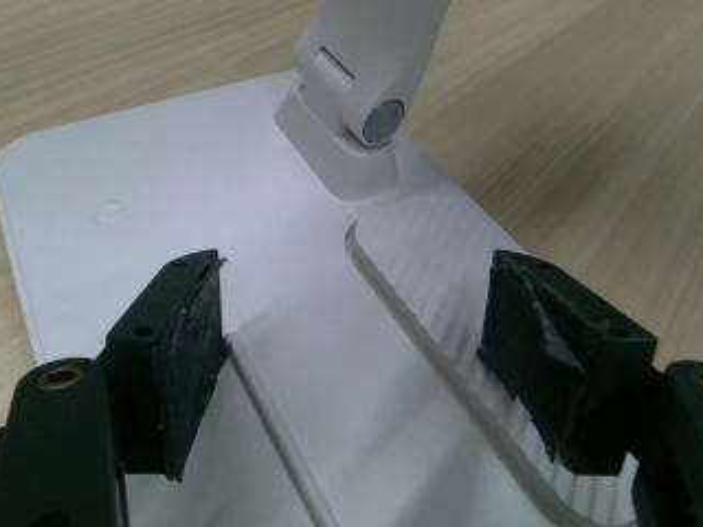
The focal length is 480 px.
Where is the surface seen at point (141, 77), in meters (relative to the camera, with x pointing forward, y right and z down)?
(0.185, -0.084, -0.075)

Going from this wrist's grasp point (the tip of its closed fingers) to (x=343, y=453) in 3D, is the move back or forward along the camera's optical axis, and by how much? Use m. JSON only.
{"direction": "back", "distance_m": 0.030}

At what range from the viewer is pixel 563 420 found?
0.240 ft

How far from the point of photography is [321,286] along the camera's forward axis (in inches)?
4.18

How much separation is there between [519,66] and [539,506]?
8.42 inches

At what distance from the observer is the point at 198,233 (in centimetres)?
11.4

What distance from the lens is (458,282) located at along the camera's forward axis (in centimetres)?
11.1

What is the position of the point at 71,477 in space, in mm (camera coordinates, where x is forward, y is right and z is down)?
(46, -29, 22)

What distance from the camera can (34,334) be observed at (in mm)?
89

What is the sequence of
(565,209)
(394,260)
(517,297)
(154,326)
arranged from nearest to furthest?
(154,326)
(517,297)
(394,260)
(565,209)

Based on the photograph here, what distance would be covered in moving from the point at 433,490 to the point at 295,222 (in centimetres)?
6.9

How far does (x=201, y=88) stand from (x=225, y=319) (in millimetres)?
127

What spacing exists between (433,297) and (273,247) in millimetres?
39

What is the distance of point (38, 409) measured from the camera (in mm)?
55

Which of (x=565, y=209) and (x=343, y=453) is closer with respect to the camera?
(x=343, y=453)

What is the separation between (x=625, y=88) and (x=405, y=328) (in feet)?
0.687

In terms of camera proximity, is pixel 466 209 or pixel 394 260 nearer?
pixel 394 260

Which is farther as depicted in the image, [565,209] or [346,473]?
[565,209]

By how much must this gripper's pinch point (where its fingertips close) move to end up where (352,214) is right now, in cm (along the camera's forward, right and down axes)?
(1.4, -0.1, -2.1)

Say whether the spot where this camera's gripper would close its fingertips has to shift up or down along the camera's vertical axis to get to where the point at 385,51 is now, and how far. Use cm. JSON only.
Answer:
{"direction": "up", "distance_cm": 5.5}

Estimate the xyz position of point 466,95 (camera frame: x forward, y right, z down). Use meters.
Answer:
(0.215, 0.051, -0.075)

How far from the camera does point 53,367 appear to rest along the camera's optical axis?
63 millimetres

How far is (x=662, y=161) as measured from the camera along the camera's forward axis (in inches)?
8.11

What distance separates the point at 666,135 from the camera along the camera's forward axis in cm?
22.0

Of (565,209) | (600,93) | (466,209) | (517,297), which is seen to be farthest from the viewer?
(600,93)

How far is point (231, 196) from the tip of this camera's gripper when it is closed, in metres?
0.044
